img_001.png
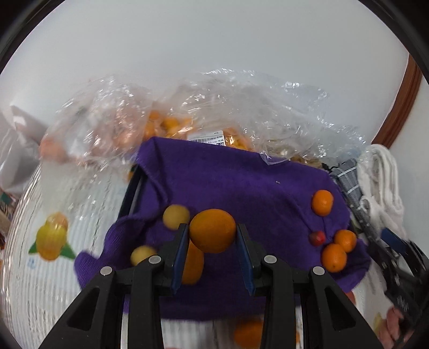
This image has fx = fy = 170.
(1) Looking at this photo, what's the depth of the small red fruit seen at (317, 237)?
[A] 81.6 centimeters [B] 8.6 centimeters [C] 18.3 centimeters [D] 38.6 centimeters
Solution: [C] 18.3 centimeters
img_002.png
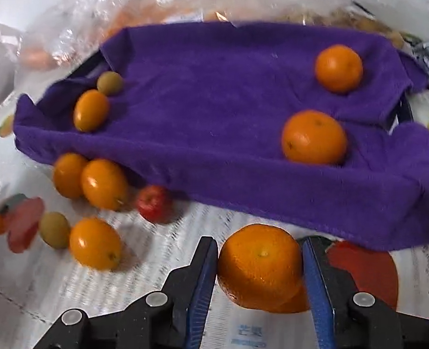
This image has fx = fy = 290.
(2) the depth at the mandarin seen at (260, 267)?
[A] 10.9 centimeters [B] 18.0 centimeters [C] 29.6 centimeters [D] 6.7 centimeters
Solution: [A] 10.9 centimeters
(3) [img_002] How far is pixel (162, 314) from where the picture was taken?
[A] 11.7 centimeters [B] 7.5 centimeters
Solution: [B] 7.5 centimeters
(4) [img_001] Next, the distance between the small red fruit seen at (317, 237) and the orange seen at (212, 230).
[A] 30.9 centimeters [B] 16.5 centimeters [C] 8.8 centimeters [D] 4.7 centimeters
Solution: [B] 16.5 centimeters
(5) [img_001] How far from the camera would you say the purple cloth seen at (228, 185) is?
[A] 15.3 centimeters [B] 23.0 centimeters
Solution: [B] 23.0 centimeters
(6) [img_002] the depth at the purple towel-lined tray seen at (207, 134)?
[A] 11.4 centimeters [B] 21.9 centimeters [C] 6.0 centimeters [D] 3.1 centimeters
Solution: [B] 21.9 centimeters
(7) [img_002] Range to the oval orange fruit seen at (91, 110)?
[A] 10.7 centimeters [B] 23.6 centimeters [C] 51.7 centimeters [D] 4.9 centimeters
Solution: [B] 23.6 centimeters
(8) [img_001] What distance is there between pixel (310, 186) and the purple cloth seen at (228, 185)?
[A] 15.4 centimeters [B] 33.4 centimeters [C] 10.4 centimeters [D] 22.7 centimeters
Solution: [A] 15.4 centimeters
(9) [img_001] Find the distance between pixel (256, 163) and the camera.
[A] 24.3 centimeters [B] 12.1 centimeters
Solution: [A] 24.3 centimeters
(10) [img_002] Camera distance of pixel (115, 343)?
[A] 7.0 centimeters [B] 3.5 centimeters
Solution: [A] 7.0 centimeters
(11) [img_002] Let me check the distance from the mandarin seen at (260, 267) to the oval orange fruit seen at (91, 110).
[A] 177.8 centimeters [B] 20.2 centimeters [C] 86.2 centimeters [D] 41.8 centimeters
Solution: [B] 20.2 centimeters
